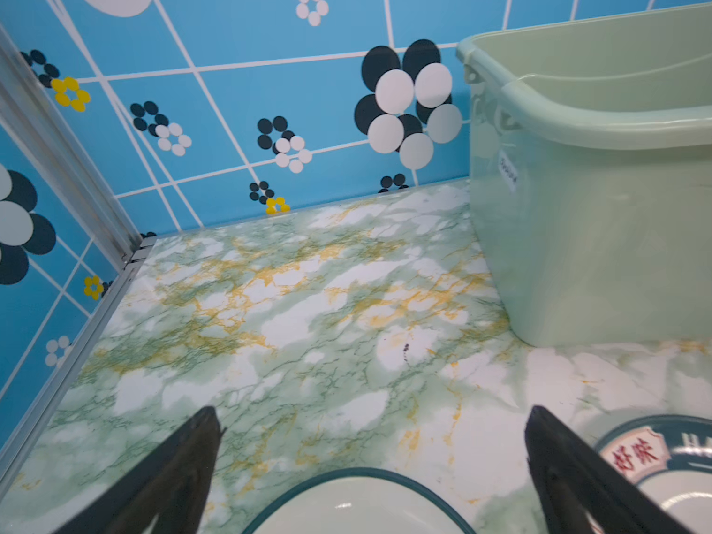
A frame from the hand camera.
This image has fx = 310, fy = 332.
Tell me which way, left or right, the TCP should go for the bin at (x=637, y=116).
Should be right.

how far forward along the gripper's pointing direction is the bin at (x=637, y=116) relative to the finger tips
Something like 0.090 m.

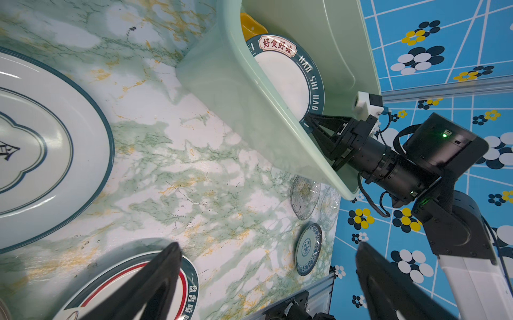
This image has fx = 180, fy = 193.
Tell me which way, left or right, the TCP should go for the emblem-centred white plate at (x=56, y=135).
Should be left.

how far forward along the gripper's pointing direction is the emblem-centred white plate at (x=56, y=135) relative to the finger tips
Something like 0.123 m.

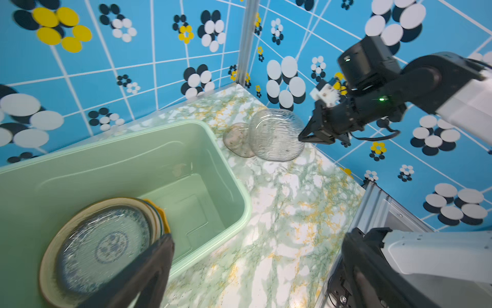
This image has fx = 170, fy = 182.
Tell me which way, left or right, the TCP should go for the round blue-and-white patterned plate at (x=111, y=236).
Should be left.

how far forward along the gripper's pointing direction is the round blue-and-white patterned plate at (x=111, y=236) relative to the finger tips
Something like 0.178 m.

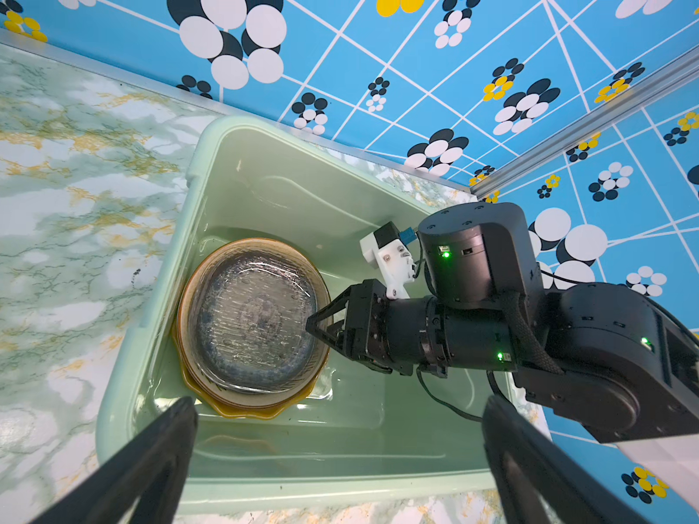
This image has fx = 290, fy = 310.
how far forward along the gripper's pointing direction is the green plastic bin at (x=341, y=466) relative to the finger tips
Something like 0.063 m.

